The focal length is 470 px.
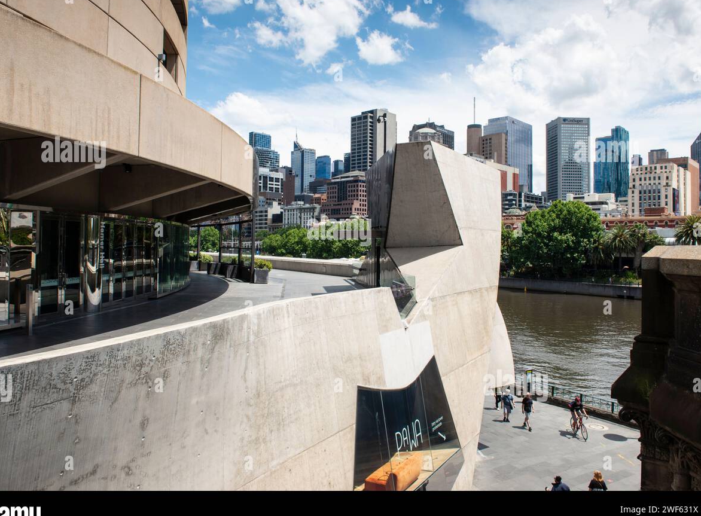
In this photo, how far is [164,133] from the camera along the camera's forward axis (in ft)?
24.0

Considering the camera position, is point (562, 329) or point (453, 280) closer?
point (453, 280)

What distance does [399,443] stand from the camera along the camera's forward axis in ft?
36.7

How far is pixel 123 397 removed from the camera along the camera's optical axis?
583cm

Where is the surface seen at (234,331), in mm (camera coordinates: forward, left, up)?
(7612, 1897, -1204)

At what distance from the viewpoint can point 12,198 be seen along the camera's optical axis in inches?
320

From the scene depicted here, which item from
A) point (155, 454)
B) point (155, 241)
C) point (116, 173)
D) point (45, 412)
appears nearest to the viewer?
point (45, 412)

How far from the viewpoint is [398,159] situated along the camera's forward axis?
1755 centimetres

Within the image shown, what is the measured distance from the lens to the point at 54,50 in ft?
17.9

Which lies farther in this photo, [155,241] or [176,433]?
[155,241]

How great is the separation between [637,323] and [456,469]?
3559 centimetres

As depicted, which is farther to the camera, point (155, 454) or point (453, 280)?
point (453, 280)

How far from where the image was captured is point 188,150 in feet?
26.4

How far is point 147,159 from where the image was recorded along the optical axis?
7.05m

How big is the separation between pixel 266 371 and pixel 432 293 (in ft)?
23.5

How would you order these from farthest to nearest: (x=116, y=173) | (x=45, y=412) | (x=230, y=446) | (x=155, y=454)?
(x=116, y=173) → (x=230, y=446) → (x=155, y=454) → (x=45, y=412)

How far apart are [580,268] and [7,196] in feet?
252

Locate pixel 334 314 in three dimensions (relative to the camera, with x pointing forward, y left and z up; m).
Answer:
(10.04, 0.36, -1.21)

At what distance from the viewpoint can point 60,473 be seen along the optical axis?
5183 millimetres

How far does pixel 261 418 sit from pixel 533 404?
63.8 feet

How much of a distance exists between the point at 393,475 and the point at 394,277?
4980 mm

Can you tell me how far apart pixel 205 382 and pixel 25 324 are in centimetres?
381

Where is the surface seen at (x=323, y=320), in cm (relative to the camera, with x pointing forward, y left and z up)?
(971, 57, -129)
